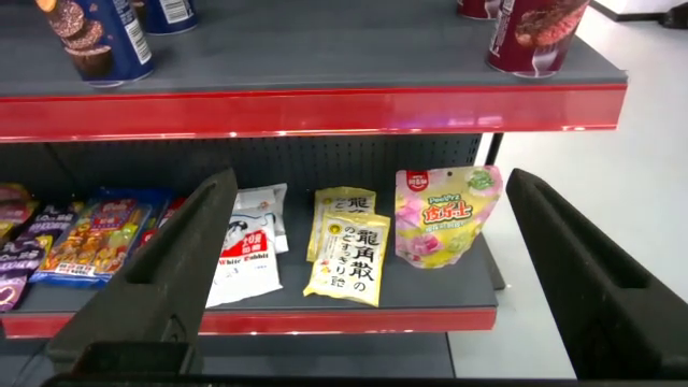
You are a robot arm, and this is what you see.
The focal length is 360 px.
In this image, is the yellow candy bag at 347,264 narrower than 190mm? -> yes
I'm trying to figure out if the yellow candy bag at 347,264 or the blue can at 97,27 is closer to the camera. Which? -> the blue can
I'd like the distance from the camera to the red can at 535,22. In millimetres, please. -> about 282mm
